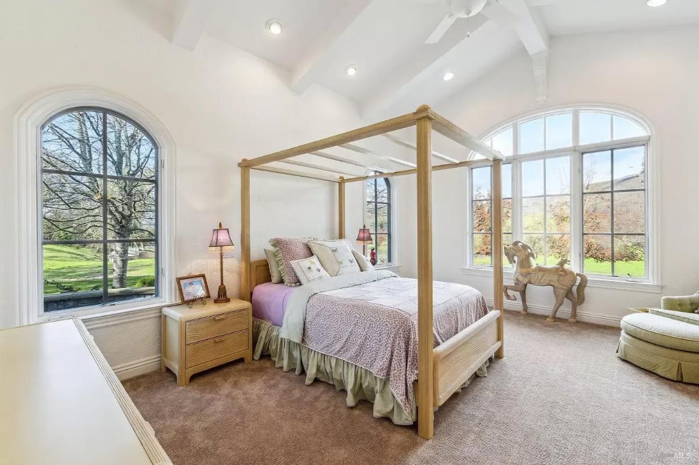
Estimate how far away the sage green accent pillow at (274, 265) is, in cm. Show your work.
Edges: (269, 247), (277, 283)
True span ≈ 39.0 cm
Apparent span = √((277 - 269)² + (283 - 247)²) = 37 px
Focal length ≈ 310 px
Distance = focal length · true span / apparent span = 310 · 39.0 / 37 = 326.8 cm
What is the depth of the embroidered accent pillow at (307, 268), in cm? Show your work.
Edges: (290, 262), (329, 276)
True span ≈ 41.5 cm
Apparent span = √((329 - 290)² + (276 - 262)²) = 41 px
Distance = focal length · true span / apparent span = 310 · 41.5 / 41 = 313.8 cm
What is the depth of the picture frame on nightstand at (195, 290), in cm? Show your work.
Edges: (178, 292), (208, 285)
True span ≈ 27.6 cm
Apparent span = √((208 - 178)² + (292 - 285)²) = 31 px
Distance = focal length · true span / apparent span = 310 · 27.6 / 31 = 276.0 cm
